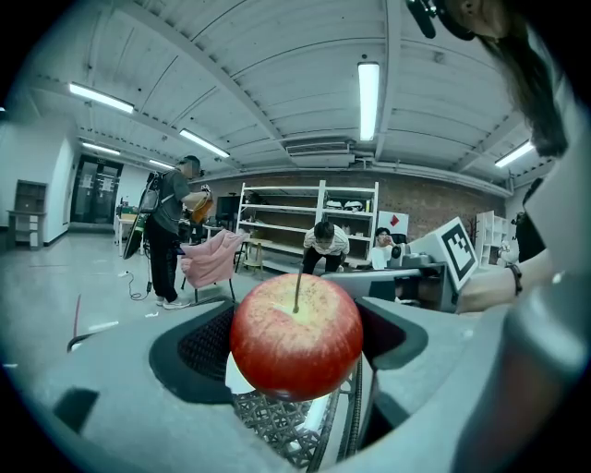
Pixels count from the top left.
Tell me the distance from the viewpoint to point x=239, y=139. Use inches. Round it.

112 in

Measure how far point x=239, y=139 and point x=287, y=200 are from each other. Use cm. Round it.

195 cm

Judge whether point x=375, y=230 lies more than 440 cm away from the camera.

no

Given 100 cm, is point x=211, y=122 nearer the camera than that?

no

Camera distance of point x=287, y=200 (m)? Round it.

3.66 m

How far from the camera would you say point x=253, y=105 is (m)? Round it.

1.73 m

